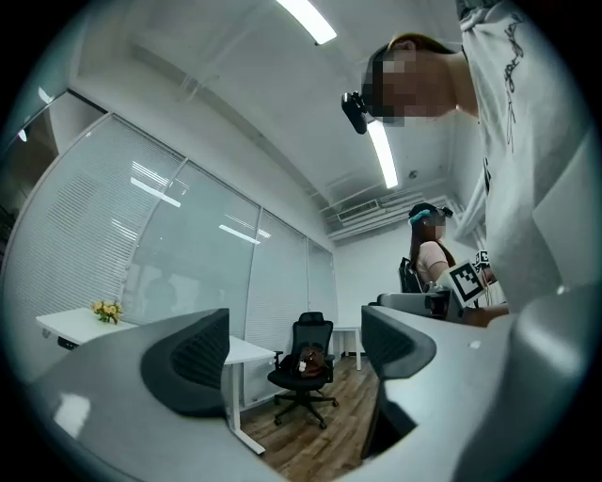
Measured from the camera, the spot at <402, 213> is 254 centimeters away.
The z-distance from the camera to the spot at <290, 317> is 173 centimeters.
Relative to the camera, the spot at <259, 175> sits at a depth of 201 centimeters.
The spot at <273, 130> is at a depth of 180 centimeters.
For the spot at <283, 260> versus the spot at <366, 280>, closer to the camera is the spot at <283, 260>.
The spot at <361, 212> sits 277 centimeters from the camera.
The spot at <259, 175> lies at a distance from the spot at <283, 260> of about 133 centimeters.
